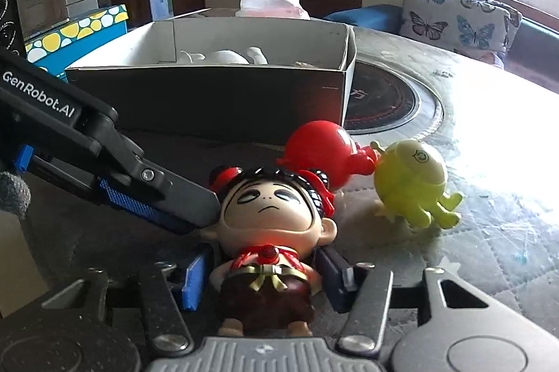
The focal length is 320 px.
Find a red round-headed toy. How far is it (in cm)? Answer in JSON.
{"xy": [320, 144], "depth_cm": 19.0}
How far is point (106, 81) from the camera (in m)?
0.261
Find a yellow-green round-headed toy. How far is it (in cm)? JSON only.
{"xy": [410, 175], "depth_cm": 17.3}
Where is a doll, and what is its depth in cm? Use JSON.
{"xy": [275, 217], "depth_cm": 12.3}
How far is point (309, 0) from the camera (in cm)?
231.9
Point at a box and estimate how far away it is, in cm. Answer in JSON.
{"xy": [135, 73], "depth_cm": 24.8}
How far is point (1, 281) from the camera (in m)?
0.157
